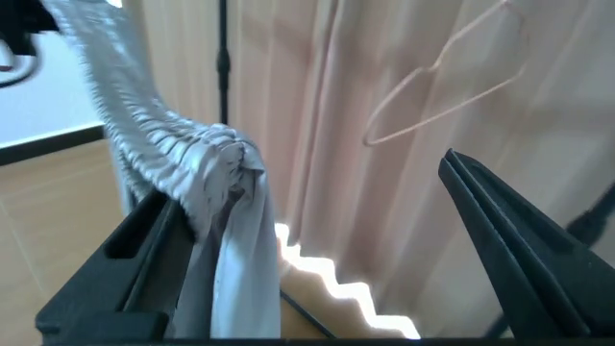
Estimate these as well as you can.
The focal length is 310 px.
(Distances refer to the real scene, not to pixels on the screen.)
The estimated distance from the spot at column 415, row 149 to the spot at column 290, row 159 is 0.429 meters.
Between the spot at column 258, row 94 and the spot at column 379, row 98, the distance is 0.425 meters.
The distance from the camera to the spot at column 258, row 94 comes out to 1.012 meters.
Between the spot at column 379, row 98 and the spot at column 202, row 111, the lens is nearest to the spot at column 379, row 98.
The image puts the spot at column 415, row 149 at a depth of 0.773 meters.
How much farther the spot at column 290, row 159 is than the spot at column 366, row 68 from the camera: 0.308 meters.
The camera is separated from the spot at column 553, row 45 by 0.525 meters.
